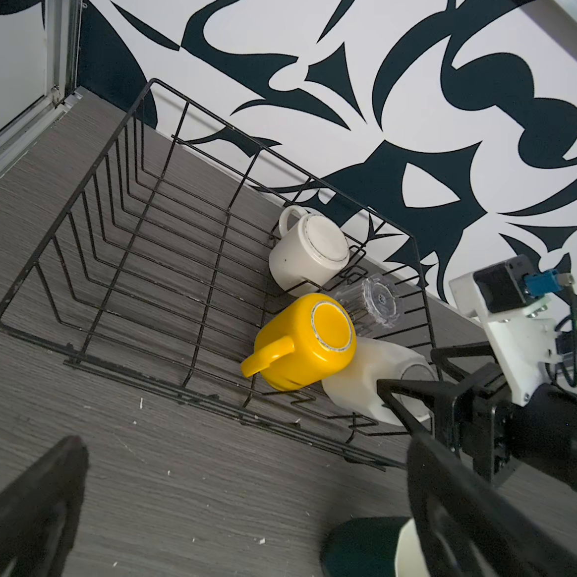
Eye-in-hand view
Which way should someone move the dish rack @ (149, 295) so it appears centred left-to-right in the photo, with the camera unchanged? Right
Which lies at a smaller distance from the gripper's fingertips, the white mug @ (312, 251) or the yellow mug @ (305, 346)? The yellow mug
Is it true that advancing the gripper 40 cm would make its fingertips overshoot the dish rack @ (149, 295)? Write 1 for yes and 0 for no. 1
